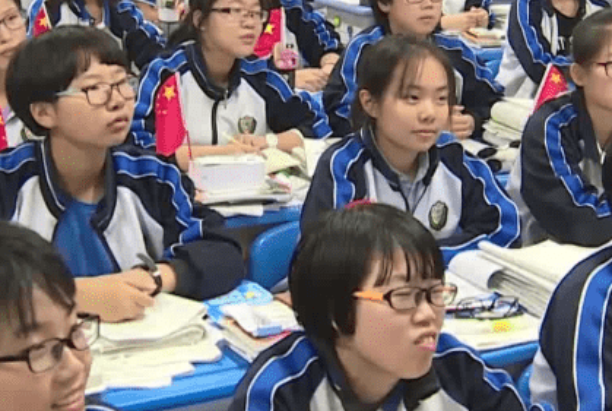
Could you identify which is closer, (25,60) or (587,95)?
(25,60)

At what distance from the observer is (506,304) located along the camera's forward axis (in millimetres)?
2471

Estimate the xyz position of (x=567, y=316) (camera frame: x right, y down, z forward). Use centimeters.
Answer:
(39, 17, 199)

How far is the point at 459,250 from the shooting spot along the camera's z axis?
8.88ft

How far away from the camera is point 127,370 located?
6.96ft

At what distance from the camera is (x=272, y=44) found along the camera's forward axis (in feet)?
13.7

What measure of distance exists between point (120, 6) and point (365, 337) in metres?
3.07

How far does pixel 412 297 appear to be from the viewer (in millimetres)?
1698

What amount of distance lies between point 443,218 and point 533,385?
0.91 m

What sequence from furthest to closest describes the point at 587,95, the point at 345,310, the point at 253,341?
1. the point at 587,95
2. the point at 253,341
3. the point at 345,310

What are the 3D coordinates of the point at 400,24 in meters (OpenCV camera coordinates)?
(0.30, -0.58, 4.11)

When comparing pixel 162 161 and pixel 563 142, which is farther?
pixel 563 142

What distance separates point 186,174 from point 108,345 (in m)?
0.92

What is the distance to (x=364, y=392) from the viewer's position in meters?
1.77

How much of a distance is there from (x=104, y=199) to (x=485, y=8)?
343cm

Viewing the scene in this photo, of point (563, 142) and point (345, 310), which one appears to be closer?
point (345, 310)

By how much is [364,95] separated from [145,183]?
1.82ft

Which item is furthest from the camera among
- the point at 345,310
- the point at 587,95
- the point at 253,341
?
the point at 587,95

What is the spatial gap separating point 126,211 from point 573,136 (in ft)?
3.97

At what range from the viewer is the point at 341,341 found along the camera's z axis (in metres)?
1.73

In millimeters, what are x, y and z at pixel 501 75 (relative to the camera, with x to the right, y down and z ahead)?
(707, -473, 4713)

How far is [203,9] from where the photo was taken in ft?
11.4

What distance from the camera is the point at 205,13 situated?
3.47 metres
